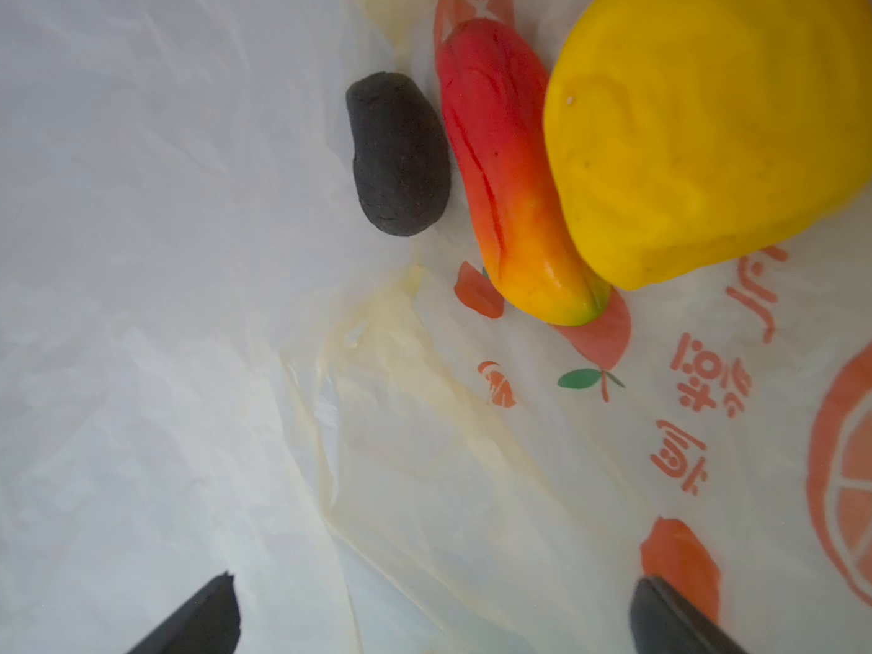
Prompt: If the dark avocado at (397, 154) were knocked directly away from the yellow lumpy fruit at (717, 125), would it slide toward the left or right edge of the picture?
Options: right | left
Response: left

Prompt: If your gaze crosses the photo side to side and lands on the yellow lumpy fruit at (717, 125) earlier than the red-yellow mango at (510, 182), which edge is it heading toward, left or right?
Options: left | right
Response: left

